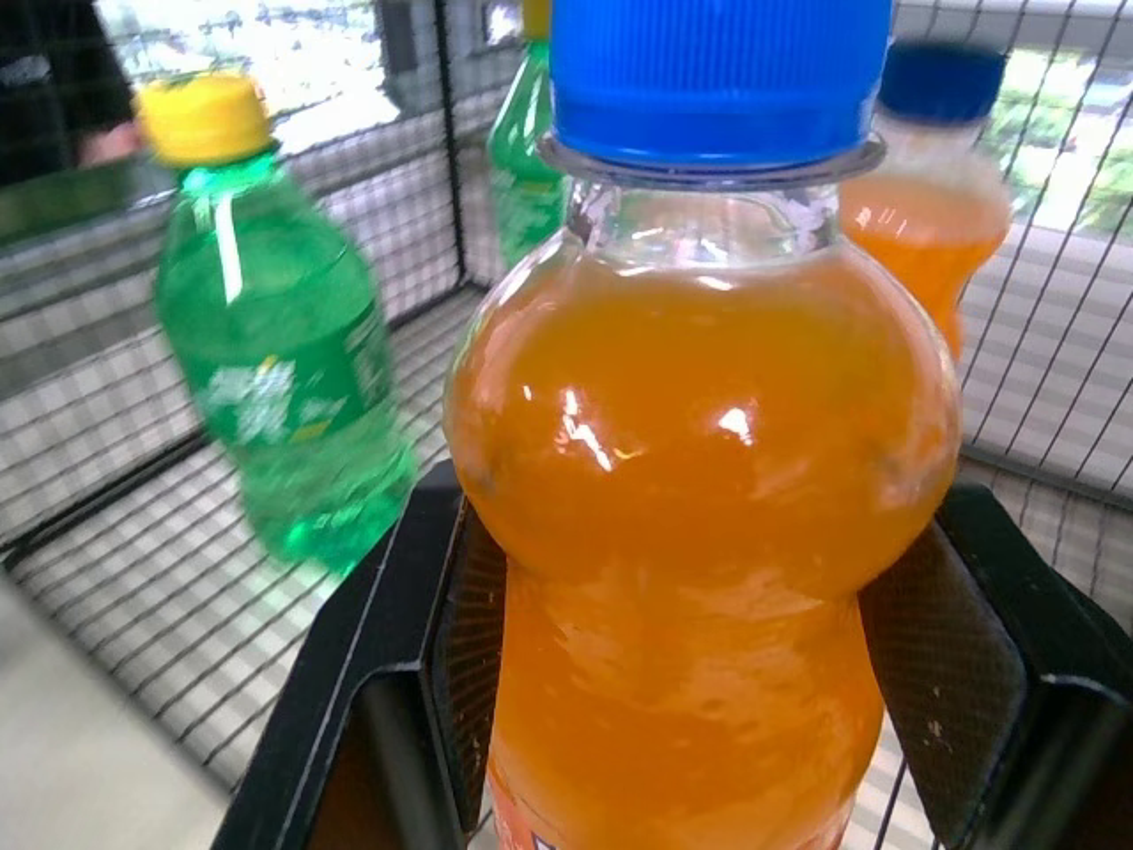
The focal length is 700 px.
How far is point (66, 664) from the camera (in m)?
0.231
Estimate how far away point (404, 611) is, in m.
0.064
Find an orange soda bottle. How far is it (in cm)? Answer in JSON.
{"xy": [701, 411], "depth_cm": 6.1}
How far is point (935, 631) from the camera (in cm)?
7.0
